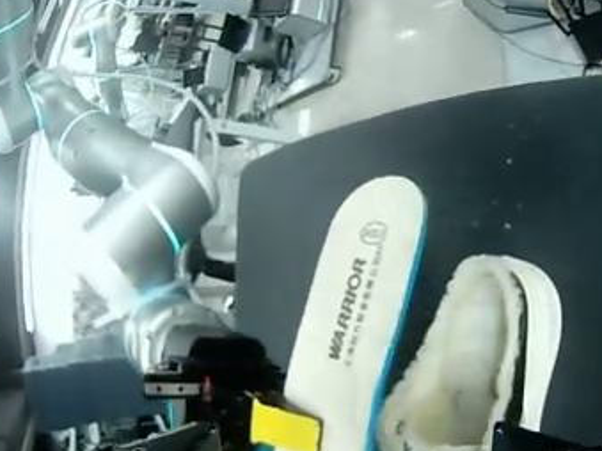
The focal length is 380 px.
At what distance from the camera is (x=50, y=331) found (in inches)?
172.32

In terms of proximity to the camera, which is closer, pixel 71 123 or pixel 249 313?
pixel 71 123

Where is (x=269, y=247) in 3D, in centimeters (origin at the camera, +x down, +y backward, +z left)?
(3.5, -60.3, 5.1)

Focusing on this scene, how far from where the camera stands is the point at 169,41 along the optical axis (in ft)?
11.307

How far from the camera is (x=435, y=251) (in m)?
0.309

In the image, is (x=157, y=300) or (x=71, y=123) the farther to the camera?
(x=71, y=123)

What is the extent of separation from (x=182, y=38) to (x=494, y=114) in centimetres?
415.8

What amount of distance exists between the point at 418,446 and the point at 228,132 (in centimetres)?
129.1

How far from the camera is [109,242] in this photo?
1.093ft

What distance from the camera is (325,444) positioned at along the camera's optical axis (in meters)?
0.160

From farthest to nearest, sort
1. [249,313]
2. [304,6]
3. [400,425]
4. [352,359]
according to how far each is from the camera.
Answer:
[304,6] → [249,313] → [400,425] → [352,359]

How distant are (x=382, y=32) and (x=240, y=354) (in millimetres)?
1657

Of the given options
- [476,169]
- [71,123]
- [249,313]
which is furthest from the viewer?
[249,313]

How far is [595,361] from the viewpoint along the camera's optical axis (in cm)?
17.5

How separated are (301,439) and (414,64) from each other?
1475mm

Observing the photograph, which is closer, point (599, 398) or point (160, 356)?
point (599, 398)

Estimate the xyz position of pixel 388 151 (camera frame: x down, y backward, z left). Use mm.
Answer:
(-78, -375, -87)

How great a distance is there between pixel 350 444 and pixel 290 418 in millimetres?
37

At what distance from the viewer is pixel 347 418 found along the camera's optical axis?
0.153 metres

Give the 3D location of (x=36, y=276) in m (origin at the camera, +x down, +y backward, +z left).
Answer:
(0.460, -4.204, 3.670)

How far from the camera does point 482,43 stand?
1.075 meters

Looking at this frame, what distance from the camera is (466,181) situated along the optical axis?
0.287 metres

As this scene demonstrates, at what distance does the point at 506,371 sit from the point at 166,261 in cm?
32.8
